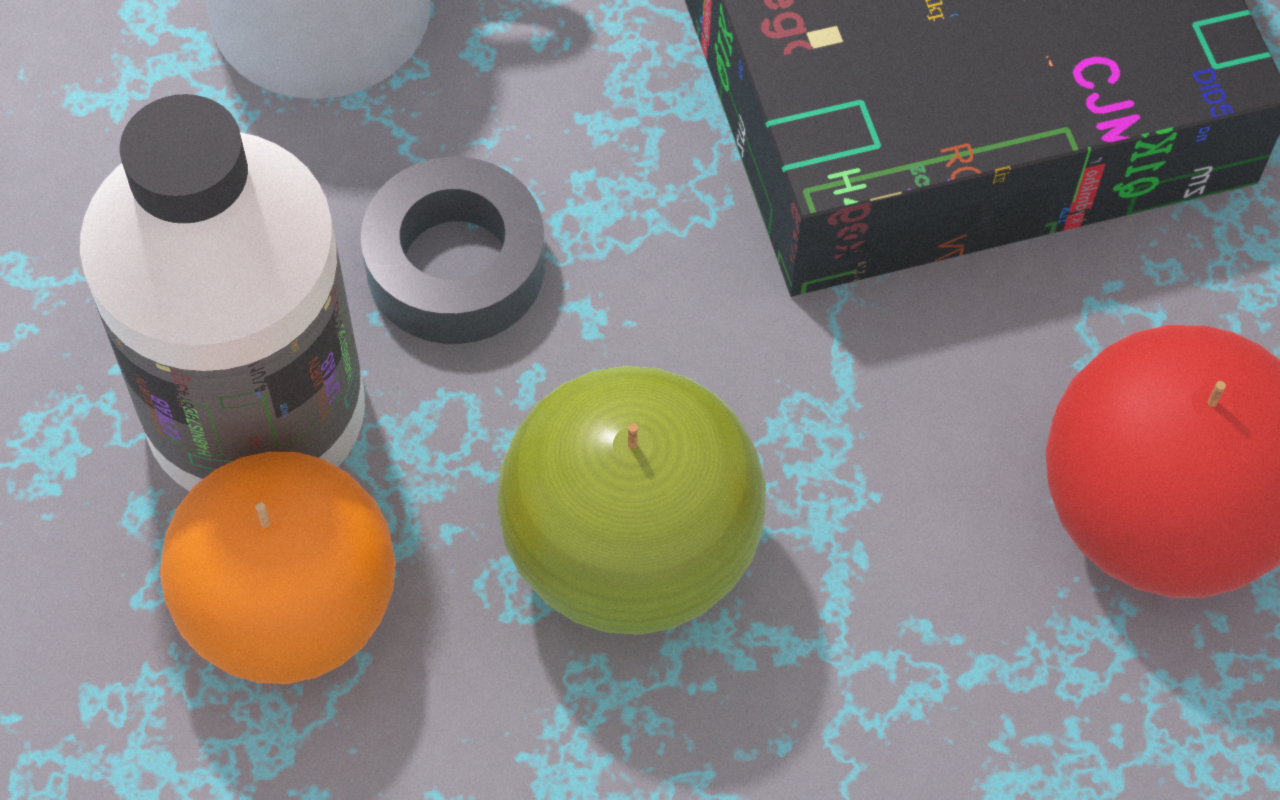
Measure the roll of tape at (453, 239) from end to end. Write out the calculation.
Physical size ≈ 5.8 cm
Edge pixels: (453, 157), (453, 343)
Apparent size = 343 - 157 = 186 px
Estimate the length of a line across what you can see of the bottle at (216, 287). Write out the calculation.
Physical size ≈ 6.4 cm
Edge pixels: (98, 311), (339, 264)
Apparent size = √((339 - 98)² + (311 - 264)²) = 246 px
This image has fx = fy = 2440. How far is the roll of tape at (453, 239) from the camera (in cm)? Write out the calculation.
Depth = focal length × physical size / apparent size = 2440 × 5.8 / 186 = 76.1 cm
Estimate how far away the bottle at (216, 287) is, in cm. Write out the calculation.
Depth = focal length × physical size / apparent size = 2440 × 6.4 / 246 = 63.5 cm
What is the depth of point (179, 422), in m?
0.671
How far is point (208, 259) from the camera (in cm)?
61.7
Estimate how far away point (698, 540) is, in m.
0.648
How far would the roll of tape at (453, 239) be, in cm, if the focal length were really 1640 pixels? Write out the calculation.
Depth = focal length × physical size / apparent size = 1640 × 5.8 / 186 = 51.1 cm
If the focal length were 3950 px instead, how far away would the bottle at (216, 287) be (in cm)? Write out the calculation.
Depth = focal length × physical size / apparent size = 3950 × 6.4 / 246 = 102.8 cm
